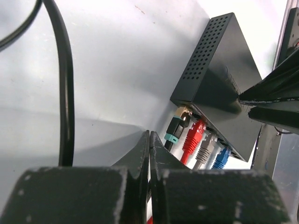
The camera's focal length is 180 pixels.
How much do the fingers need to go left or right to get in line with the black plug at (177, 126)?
0.024 m to the right
